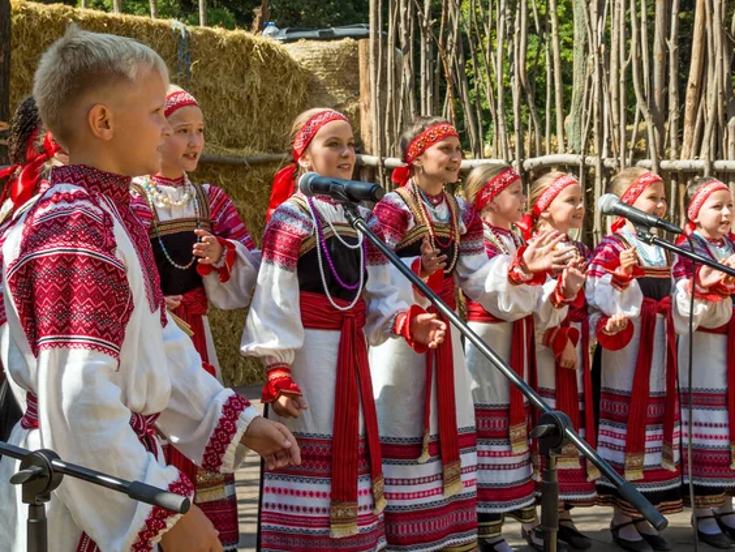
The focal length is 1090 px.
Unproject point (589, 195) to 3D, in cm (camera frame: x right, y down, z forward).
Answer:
(124, -45, 610)

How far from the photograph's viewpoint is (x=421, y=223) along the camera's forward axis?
4245 millimetres

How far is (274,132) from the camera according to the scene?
885cm

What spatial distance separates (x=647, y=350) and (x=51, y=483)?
141 inches

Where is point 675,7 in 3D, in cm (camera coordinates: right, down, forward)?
(163, -142, 576)

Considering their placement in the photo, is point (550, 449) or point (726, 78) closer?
point (550, 449)

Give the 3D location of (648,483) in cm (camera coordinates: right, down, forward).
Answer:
(124, 91, 481)

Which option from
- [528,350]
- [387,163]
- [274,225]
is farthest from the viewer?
[387,163]

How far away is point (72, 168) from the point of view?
82.1 inches

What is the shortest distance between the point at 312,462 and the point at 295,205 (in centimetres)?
88

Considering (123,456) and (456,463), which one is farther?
(456,463)

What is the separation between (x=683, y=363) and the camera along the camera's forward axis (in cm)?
503

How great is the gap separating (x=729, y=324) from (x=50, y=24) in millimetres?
4877

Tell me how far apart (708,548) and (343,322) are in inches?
85.0

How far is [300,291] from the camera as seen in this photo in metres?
3.73

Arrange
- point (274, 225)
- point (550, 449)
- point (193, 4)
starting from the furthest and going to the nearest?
point (193, 4), point (274, 225), point (550, 449)

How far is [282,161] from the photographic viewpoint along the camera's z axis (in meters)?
8.76

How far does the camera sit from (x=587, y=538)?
15.6 feet

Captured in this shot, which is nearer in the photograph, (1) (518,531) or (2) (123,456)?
(2) (123,456)

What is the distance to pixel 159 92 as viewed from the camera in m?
2.13

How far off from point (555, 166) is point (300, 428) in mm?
2975

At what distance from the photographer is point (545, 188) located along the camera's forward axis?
4.99 meters

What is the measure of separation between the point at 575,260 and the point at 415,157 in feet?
2.50
